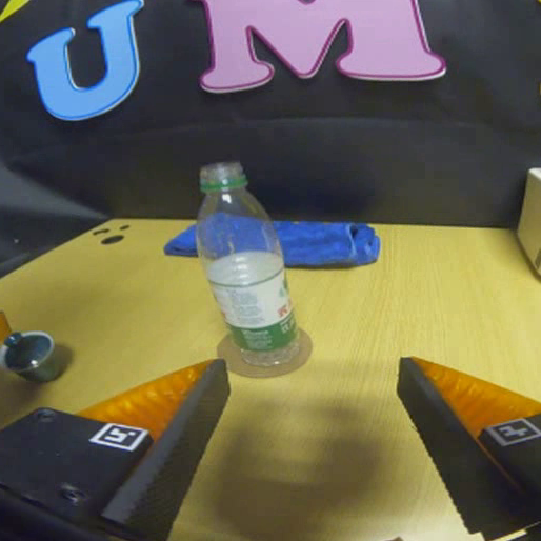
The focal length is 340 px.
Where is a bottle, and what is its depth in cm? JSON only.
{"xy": [235, 228], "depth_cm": 22.4}
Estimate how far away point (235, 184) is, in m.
0.218
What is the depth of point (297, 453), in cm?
20.3
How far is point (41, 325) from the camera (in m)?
0.376
